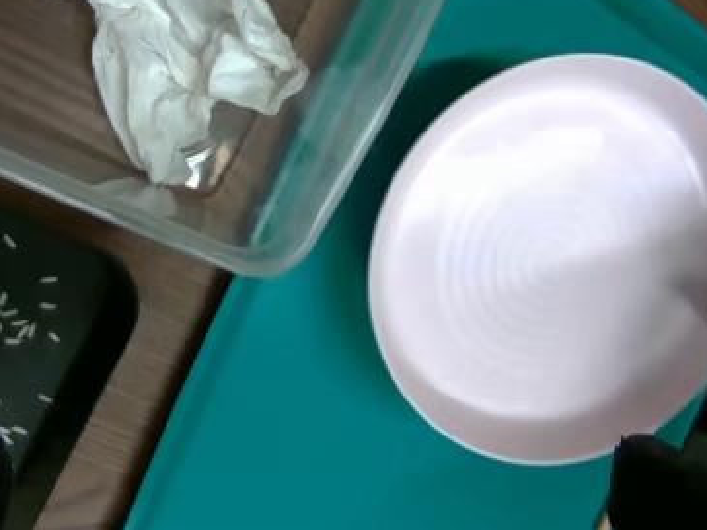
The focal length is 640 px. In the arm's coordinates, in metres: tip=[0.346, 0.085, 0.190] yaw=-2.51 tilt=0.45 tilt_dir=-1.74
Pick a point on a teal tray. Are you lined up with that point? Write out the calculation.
Teal tray: pixel (306, 486)
Spot straight below the gripper: (162, 244)
Error right in the image: about 0.069 m
Error up in the image: about -0.128 m
Image right, in the arm's axes = (cos(yaw), sin(yaw)) = (cos(-2.51), sin(-2.51)) = (-0.807, -0.590)
Image up, in the arm's axes = (-sin(yaw), cos(yaw)) = (0.590, -0.807)
Move = error right * image right + error up * image up = 0.069 * (-0.807, -0.590) + (-0.128) * (0.590, -0.807) = (-0.131, 0.063) m
Target = tip + move = (0.346, 0.085) + (-0.131, 0.063) = (0.215, 0.148) m
Length of the move = sqrt((-0.131)^2 + 0.063^2) = 0.145 m
Lined up (within 0.02 m)? 0.145 >= 0.02, so no
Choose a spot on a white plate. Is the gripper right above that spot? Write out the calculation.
White plate: pixel (567, 230)
Spot straight below the gripper: (162, 244)
Error right in the image: about 0.200 m
Error up in the image: about 0.002 m
Image right, in the arm's axes = (cos(yaw), sin(yaw)) = (cos(-2.51), sin(-2.51)) = (-0.807, -0.590)
Image up, in the arm's axes = (-sin(yaw), cos(yaw)) = (0.590, -0.807)
Move = error right * image right + error up * image up = 0.200 * (-0.807, -0.590) + 0.002 * (0.590, -0.807) = (-0.160, -0.120) m
Target = tip + move = (0.346, 0.085) + (-0.160, -0.120) = (0.186, -0.035) m
Length of the move = sqrt((-0.160)^2 + (-0.120)^2) = 0.200 m
Lined up (within 0.02 m)? 0.200 >= 0.02, so no
